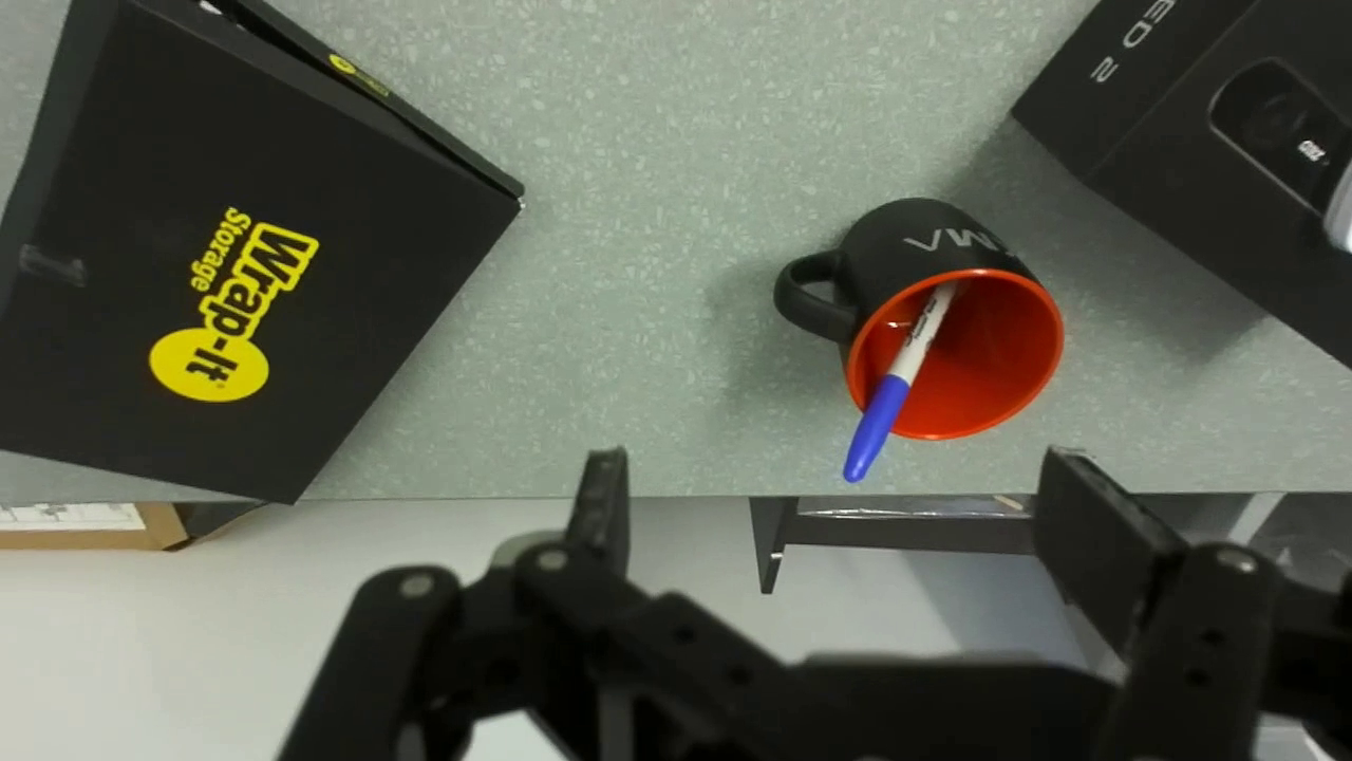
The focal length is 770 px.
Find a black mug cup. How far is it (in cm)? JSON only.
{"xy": [917, 246], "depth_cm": 31.9}
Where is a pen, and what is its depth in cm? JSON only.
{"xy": [894, 387], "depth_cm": 33.2}
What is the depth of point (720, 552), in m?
0.922
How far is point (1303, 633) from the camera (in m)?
0.109
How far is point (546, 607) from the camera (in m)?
0.106
